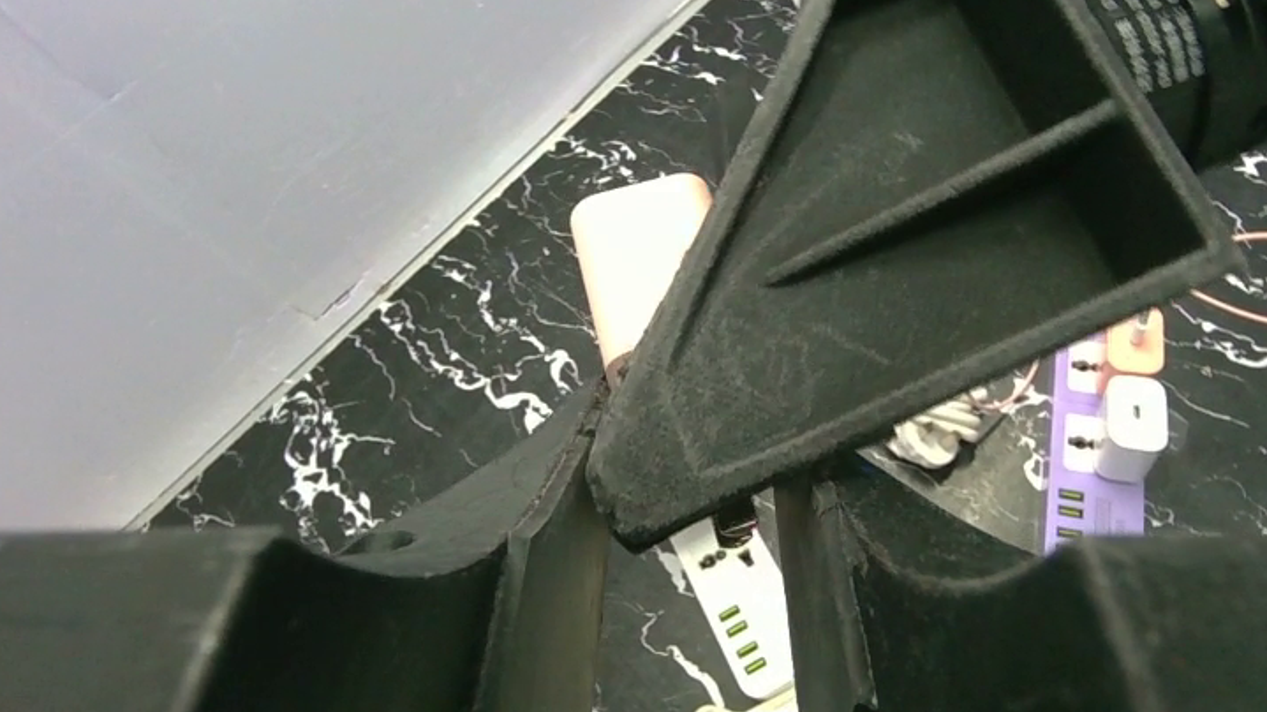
If crop_x is updated from the white power strip at (739, 587)'s center x to the purple power strip at (1096, 506)'s center x, does the crop move toward the left or right?
Answer:
Right.
If the picture loses rows of pixels from its bottom, does the plug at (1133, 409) outlast the white power strip at (739, 587)?
Answer:
Yes.
With the camera turned upside down around its lens axis, which side of the white power strip at (739, 587) would the plug be on, right or left?
Answer:
Left.
Sliding a ruler held flat across the picture from its bottom edge upward, which of the plug or the white power strip at (739, 587) does the ruler reach first?
Answer:
The white power strip.
To move the purple power strip at (1096, 506) toward the middle of the image, do I slide it right or left?
Answer:
Left.
